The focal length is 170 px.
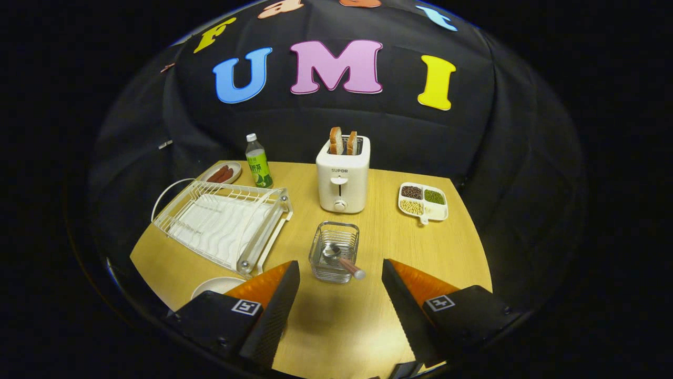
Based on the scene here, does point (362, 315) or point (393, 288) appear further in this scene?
point (362, 315)

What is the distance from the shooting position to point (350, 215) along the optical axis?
1.415 ft

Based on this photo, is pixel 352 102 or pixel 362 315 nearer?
pixel 362 315

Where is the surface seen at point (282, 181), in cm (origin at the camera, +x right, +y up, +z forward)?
(-20.1, 5.7, 56.0)

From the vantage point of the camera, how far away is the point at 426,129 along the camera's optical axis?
60.3cm

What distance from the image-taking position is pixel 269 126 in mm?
630

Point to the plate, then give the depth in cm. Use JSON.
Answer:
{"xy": [213, 285], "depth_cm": 22.9}

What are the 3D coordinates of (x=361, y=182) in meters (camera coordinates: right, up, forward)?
(0.045, 0.034, 0.381)

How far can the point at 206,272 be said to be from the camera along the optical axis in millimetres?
269

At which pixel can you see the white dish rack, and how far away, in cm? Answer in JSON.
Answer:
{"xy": [223, 224], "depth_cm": 39.0}

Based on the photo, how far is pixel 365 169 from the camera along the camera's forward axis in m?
0.366

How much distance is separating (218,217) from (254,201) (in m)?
0.128

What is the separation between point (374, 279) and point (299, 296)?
0.142 m

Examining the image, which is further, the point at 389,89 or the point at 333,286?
the point at 389,89

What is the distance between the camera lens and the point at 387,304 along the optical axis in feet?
0.781

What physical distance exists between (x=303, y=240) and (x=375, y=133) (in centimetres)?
52.9

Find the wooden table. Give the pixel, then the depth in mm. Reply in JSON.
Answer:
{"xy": [446, 253], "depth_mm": 323}

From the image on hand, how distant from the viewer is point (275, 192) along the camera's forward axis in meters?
0.384

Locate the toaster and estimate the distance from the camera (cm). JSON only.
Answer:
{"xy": [343, 176], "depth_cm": 36.4}

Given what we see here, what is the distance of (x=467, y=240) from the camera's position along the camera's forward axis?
346mm

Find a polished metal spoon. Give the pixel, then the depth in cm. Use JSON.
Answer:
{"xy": [336, 255], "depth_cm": 31.2}

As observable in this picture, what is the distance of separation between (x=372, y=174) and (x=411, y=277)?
50.3cm
